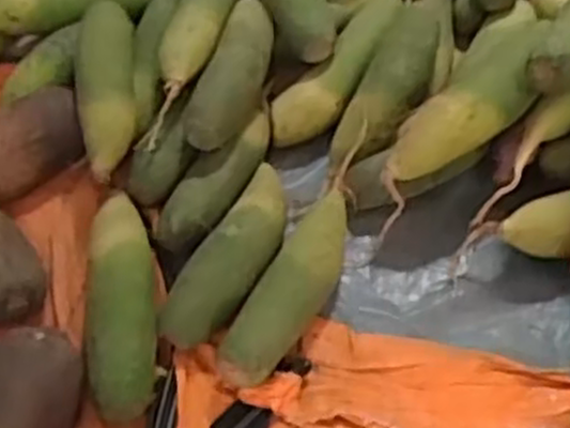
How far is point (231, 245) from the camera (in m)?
0.712
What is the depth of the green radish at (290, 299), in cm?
72.3
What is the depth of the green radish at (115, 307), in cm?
70.5
